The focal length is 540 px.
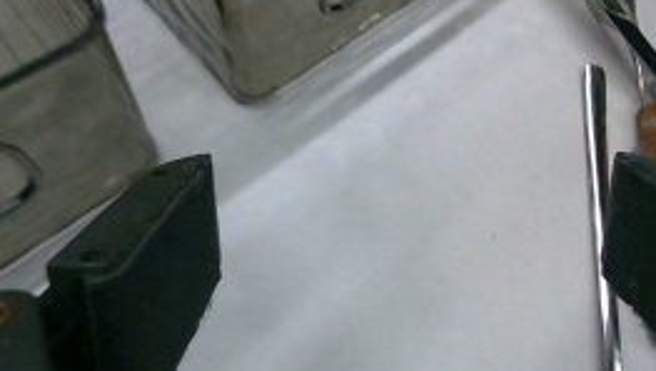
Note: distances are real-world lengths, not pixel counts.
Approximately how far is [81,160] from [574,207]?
17.1 centimetres

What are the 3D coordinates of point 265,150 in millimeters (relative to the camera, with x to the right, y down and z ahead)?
(-23, -13, 203)

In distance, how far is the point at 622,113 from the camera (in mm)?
219

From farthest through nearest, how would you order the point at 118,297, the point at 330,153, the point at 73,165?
the point at 330,153 → the point at 73,165 → the point at 118,297

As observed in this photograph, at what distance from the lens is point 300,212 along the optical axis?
0.194 meters

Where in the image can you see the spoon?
(599, 222)

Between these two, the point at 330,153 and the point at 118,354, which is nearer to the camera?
the point at 118,354

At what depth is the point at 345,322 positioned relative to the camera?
0.590 ft

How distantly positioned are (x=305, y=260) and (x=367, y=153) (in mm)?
47

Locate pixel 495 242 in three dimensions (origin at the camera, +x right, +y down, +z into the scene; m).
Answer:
(0.061, 0.021, 0.194)

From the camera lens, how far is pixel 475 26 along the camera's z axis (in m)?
0.233

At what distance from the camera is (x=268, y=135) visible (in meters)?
0.205

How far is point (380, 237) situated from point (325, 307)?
31 millimetres

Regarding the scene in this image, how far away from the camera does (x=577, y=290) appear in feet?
0.618

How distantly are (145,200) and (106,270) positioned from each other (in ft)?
0.060

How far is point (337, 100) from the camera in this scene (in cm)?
21.3

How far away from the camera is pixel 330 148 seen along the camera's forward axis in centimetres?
20.5

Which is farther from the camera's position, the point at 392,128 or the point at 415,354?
the point at 392,128
